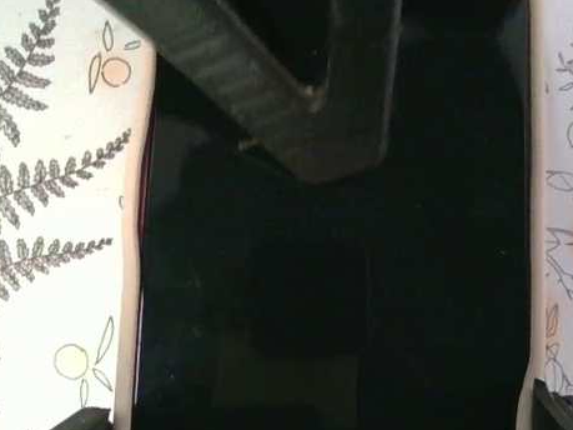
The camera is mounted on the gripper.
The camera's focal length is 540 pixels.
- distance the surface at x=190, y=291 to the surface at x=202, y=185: 0.7 in
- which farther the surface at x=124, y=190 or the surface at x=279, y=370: The surface at x=124, y=190
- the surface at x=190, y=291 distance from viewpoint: 3.6 in
